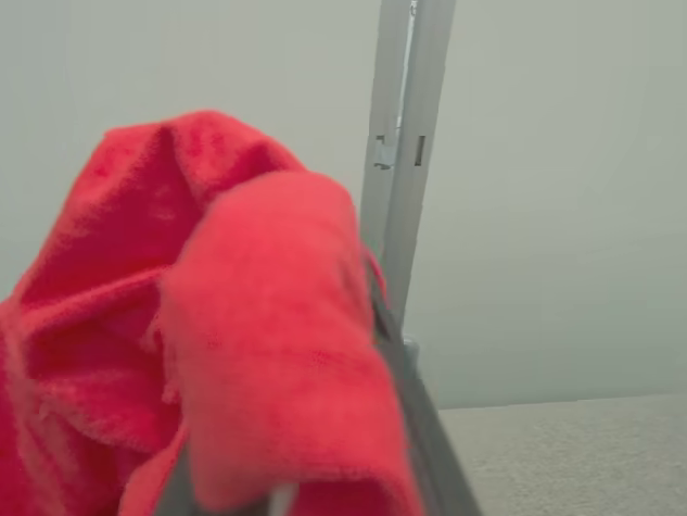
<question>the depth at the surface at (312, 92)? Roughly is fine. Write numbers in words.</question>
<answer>Twenty-one inches</answer>
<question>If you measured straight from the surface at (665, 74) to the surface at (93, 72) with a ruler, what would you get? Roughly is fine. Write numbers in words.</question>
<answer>Twenty-four inches</answer>
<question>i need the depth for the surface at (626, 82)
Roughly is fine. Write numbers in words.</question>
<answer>Twenty-four inches</answer>
